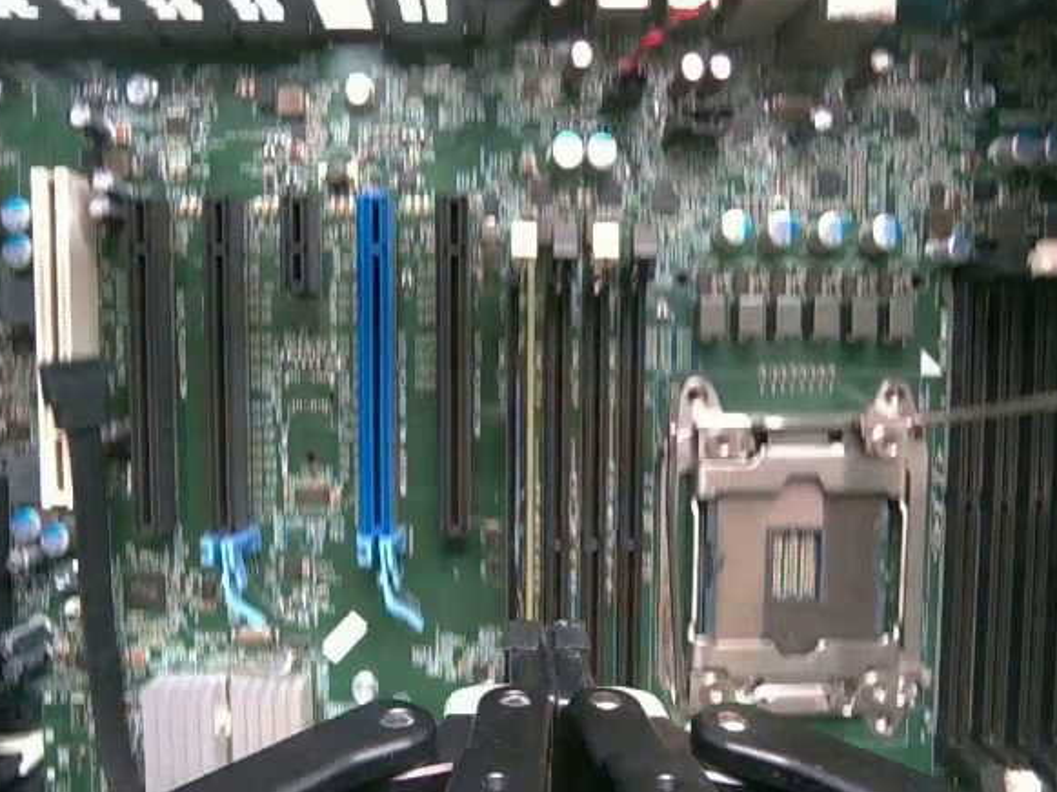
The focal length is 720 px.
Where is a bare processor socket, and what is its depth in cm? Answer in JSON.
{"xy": [797, 563], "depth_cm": 20.0}
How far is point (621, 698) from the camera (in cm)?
11.0
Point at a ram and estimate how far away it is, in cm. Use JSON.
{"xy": [530, 437], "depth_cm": 19.7}
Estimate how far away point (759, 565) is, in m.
0.200
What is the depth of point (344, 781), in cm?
8.8
